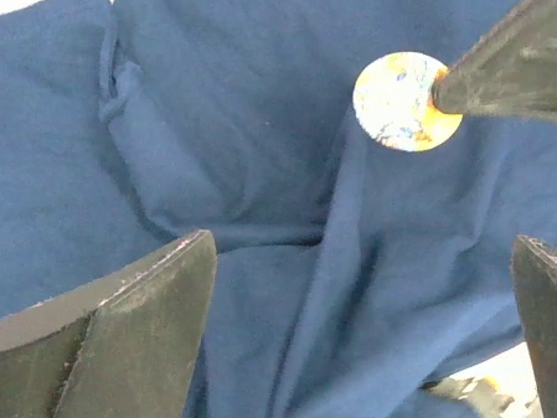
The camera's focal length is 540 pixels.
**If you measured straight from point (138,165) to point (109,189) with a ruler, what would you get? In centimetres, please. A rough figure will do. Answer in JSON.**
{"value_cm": 4}

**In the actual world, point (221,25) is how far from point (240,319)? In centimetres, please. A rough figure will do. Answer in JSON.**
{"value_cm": 20}

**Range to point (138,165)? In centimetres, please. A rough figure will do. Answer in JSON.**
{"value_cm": 32}

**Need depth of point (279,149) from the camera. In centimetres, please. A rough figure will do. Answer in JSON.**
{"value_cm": 36}

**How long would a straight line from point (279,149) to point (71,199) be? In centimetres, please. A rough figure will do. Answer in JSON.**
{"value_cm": 13}

